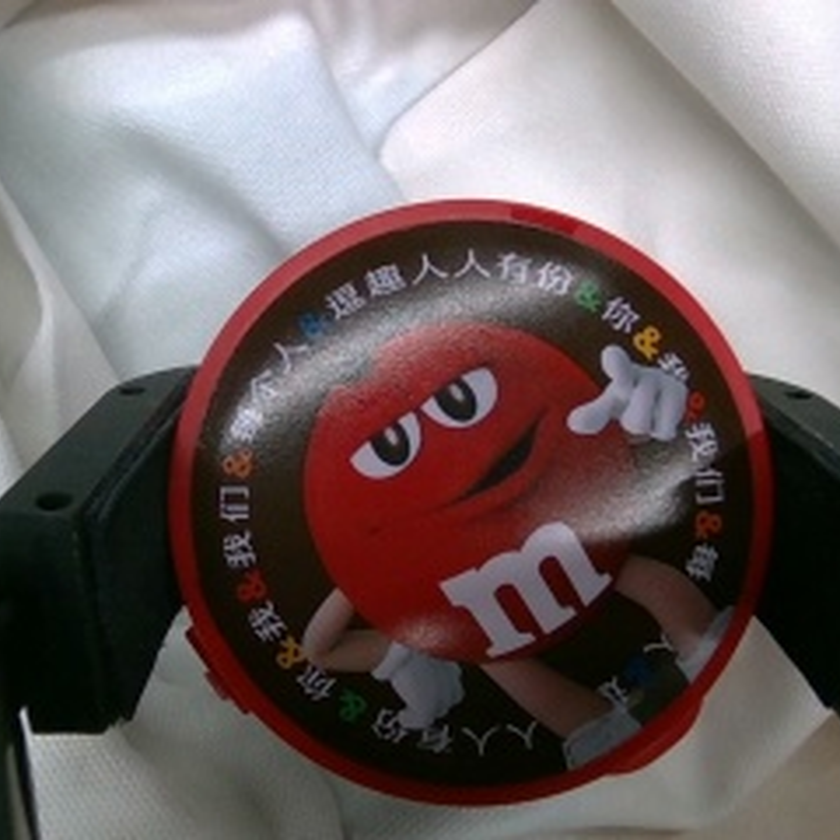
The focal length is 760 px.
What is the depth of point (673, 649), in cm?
7.5
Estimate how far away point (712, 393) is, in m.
0.08
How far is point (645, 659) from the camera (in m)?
0.07
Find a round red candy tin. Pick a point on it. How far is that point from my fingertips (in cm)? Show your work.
Where the fingertips would meet: pixel (474, 433), depth ≈ 11.2 cm
Round red candy tin: pixel (470, 488), depth ≈ 7.5 cm
Ahead = object depth - fingertip depth = 7.5 - 11.2 = -3.7 cm
Right of the fingertips ≈ -0.4 cm
Down from the fingertips ≈ 0.5 cm
Distance = √(ahead² + right² + down²) = √((-3.7)² + (-0.4)² + 0.5²) = 3.8 cm
